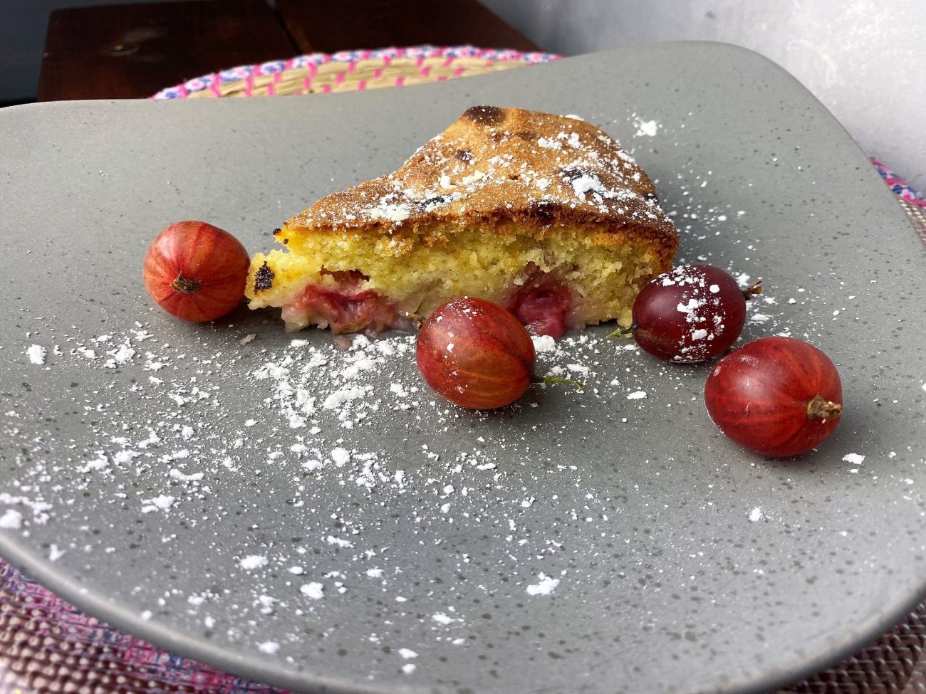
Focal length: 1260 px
> For this image, determine the depth of the slice of cake. Measure in centimetres. Digits only.
26.8
